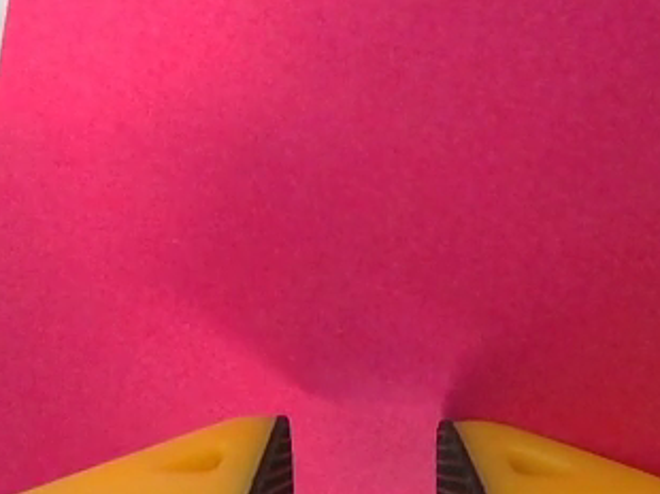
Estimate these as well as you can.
the surface at (x=5, y=190) to the surface at (x=145, y=28) dist = 1.5 inches
the surface at (x=258, y=1) depth from viewpoint = 3.0 inches
the surface at (x=5, y=190) or the surface at (x=450, y=460) in front = the surface at (x=450, y=460)
straight-line distance the surface at (x=258, y=1) to the surface at (x=224, y=290) = 1.5 inches
the surface at (x=162, y=56) distance from lens = 3.4 inches
